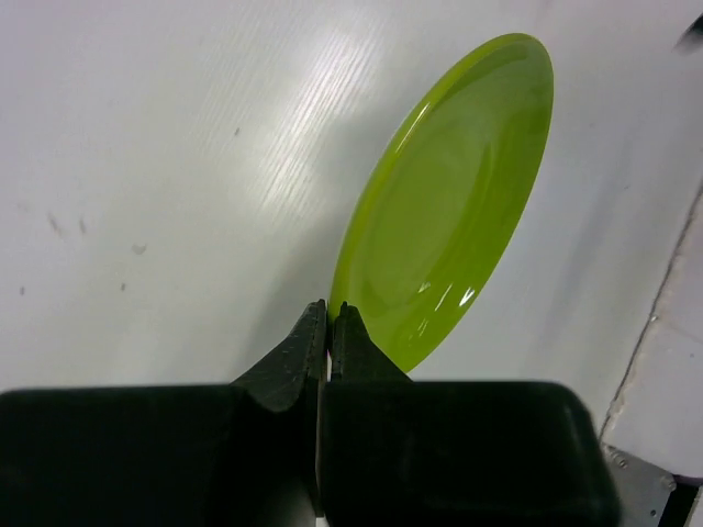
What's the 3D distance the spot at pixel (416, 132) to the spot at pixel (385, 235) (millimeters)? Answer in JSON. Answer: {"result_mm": 42}
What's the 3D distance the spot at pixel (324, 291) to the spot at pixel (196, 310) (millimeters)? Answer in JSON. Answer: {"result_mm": 95}
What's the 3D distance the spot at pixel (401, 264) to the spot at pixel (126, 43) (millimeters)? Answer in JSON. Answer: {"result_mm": 262}
